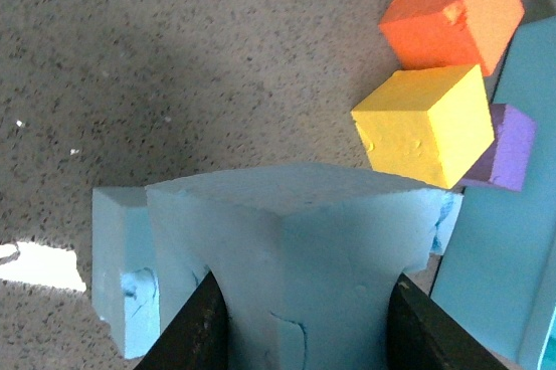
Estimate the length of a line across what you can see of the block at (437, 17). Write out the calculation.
Real size ≈ 9.4 cm
Endpoints: (382, 17), (521, 17)
Size in pixels = 521 − 382 = 139 px
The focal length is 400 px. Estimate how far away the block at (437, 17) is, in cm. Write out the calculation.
Distance = focal length × real size ÷ size in pixels = 400 × 9.4 ÷ 139 = 27.1 cm
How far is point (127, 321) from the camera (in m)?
0.154
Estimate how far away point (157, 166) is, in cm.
21.2
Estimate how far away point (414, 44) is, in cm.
28.1
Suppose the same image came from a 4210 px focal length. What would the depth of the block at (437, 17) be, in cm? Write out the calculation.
Distance = focal length × real size ÷ size in pixels = 4210 × 9.4 ÷ 139 = 284.7 cm
